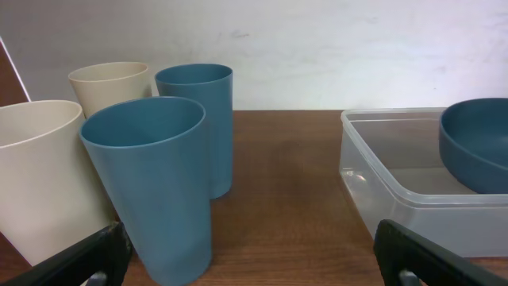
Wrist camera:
Pushing it away from the image centre, which direction does the blue bowl @ (473, 125) go: right or left? right
To lose sight of the container @ (378, 162) as quickly as possible by panning, which way should the camera go, left or right? left
